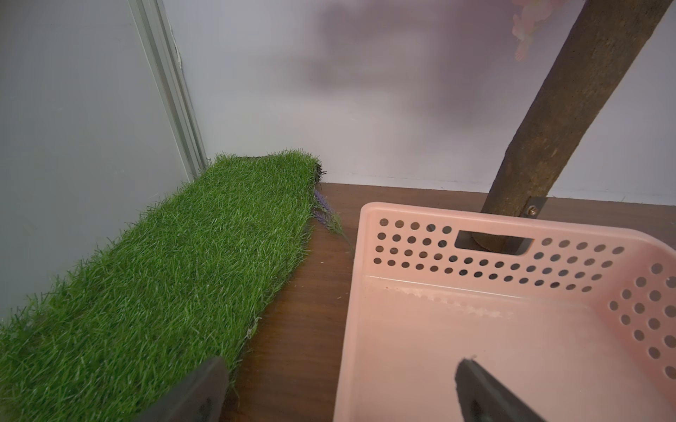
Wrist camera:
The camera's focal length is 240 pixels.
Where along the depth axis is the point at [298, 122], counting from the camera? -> Roughly 458 millimetres.
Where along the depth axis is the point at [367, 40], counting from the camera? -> Roughly 377 millimetres.
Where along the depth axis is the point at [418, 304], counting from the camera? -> Roughly 262 millimetres.
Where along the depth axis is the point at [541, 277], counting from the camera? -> Roughly 257 millimetres.
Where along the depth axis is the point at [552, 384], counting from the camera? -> Roughly 202 millimetres.
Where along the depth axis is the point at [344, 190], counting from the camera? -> Roughly 473 millimetres.
